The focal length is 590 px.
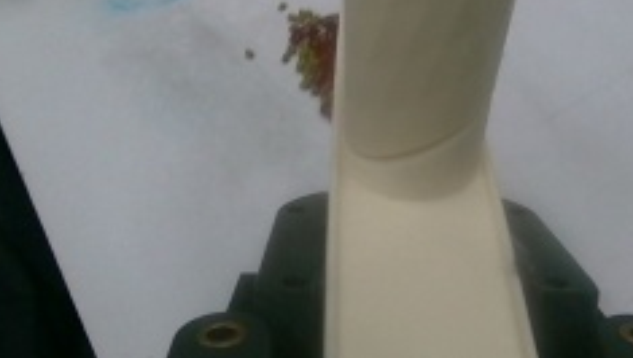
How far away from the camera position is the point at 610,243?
22.9 centimetres

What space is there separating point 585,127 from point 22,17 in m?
0.320

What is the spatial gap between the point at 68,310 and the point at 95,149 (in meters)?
0.097

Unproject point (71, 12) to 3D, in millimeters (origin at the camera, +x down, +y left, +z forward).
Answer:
(-97, 142, 360)

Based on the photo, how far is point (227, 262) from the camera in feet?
0.811

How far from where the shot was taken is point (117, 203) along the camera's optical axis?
273 mm

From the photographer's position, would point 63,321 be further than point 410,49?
Yes

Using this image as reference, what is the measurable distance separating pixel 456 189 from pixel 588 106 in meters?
0.207

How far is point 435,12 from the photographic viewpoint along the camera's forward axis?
7.4 cm

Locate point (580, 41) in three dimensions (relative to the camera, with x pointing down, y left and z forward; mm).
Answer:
(-70, -134, 294)

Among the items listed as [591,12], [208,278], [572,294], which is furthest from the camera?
[591,12]

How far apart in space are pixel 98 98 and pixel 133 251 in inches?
3.90

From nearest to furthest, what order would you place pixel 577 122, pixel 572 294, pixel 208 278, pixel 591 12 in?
1. pixel 572 294
2. pixel 208 278
3. pixel 577 122
4. pixel 591 12

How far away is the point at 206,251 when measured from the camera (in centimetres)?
25.2

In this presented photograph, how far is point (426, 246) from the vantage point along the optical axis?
0.288ft

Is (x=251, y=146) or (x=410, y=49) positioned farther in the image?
(x=251, y=146)

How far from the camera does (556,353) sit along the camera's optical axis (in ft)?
0.248

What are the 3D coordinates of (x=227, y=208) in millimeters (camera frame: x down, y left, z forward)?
(14, 39, 263)

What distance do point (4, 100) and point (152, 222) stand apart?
12.5 centimetres

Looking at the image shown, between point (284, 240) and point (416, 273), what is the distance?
2.2 centimetres

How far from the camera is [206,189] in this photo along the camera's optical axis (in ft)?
0.889

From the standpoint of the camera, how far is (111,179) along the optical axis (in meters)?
0.282
